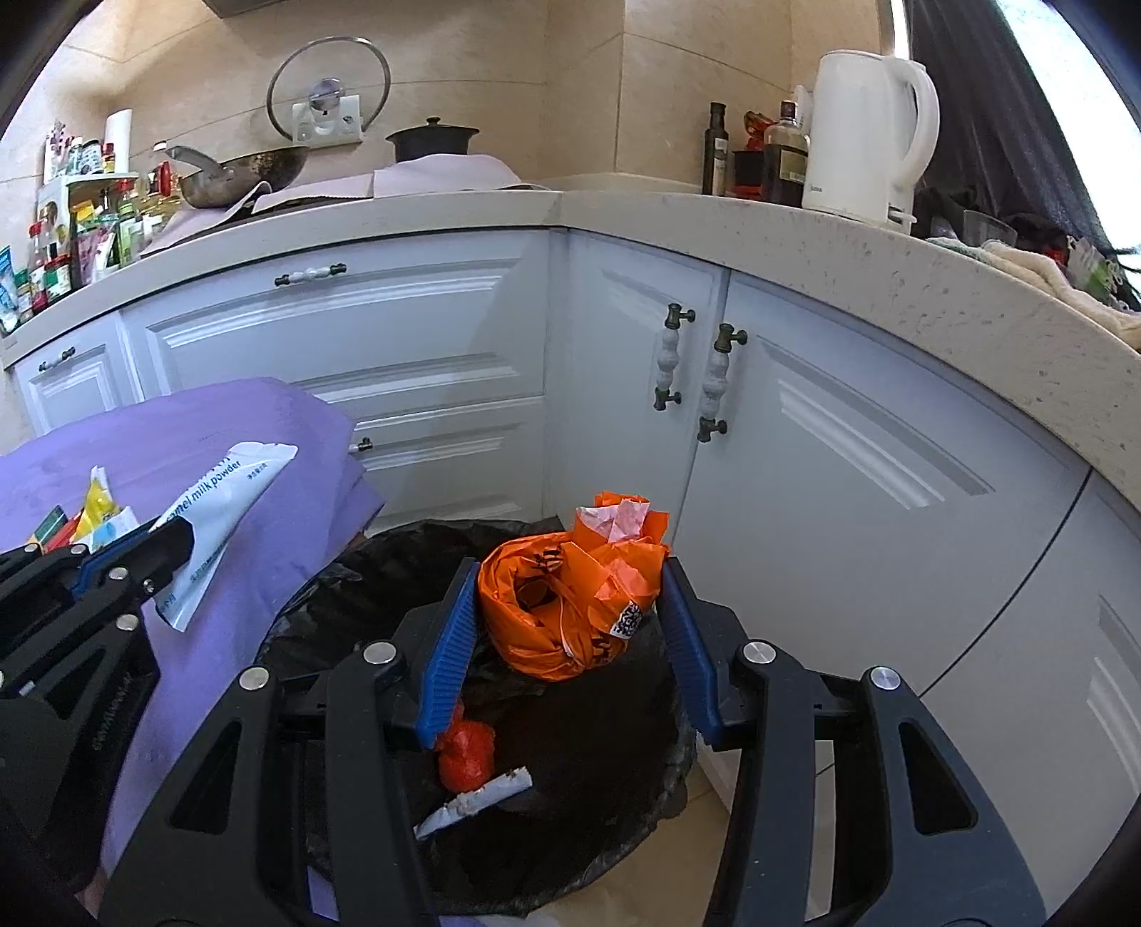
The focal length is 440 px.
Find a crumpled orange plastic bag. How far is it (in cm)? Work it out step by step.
Location: (570, 607)
Edge pixels: (489, 635), (668, 548)
Span in the image = √((668 − 489)² + (635 − 548)²) = 199 px
Physical span ≈ 5.3 cm
Depth = focal length × physical span ÷ span in the image = 440 × 5.3 ÷ 199 = 11.7 cm
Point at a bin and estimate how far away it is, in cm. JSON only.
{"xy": [628, 756], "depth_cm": 20.5}
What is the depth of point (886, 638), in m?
0.25
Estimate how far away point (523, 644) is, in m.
0.10
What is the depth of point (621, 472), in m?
0.64
